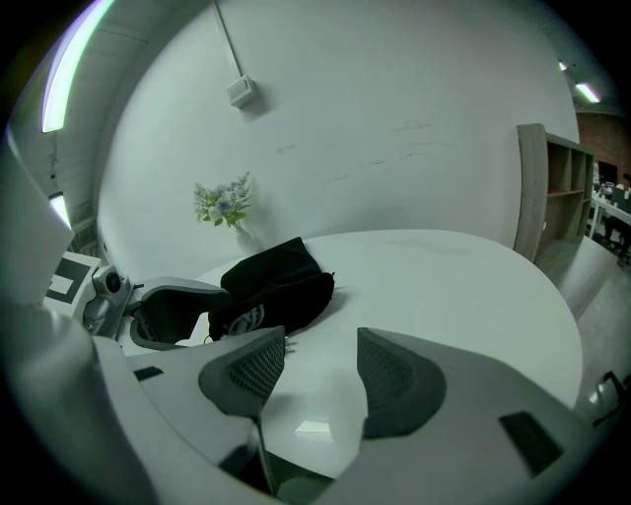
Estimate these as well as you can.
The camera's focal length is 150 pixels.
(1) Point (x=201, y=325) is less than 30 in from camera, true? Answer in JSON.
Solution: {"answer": true}
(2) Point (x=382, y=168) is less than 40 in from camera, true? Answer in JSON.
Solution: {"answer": true}
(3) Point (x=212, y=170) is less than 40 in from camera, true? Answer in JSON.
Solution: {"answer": true}
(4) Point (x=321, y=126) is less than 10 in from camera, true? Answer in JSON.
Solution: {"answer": false}
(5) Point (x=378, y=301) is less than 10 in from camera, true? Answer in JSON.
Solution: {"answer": true}
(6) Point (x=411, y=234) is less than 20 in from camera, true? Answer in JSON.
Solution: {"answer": true}
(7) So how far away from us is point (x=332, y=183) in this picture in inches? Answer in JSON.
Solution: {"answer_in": 18.5}
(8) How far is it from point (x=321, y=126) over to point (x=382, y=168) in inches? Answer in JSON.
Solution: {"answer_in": 9.2}
